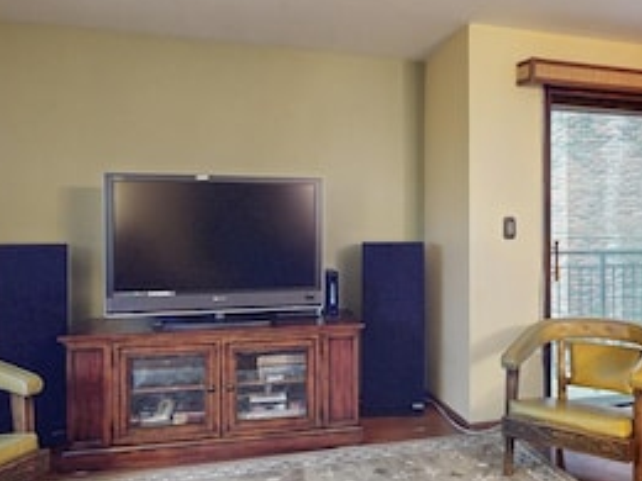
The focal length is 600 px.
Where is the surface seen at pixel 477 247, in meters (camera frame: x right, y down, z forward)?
(0.99, 0.04, 3.58)

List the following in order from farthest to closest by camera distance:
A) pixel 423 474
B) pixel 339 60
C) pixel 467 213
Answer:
pixel 339 60, pixel 467 213, pixel 423 474

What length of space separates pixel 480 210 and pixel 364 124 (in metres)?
1.18

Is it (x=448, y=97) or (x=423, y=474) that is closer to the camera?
(x=423, y=474)

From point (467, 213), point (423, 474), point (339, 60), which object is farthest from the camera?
point (339, 60)

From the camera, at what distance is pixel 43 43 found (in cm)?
399

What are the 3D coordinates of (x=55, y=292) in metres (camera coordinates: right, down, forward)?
(-1.43, 0.29, 3.64)

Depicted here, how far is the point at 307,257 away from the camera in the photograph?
12.2 ft

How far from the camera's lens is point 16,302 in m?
3.62

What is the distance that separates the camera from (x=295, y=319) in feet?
12.3

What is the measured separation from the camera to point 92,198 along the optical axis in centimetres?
408

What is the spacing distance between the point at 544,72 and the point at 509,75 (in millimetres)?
219

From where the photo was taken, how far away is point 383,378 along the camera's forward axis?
3.98 meters

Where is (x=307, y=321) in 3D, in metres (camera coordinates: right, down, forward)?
(-0.04, 0.49, 3.70)

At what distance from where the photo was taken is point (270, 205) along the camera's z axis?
3701 millimetres

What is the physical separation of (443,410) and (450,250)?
1088 millimetres

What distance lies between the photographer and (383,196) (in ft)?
14.2

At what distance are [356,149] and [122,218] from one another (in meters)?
1.62

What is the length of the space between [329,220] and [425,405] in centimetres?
146

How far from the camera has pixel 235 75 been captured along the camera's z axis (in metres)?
4.16

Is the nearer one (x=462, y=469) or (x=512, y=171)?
(x=462, y=469)

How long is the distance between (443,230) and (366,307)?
725 mm

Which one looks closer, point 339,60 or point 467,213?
point 467,213
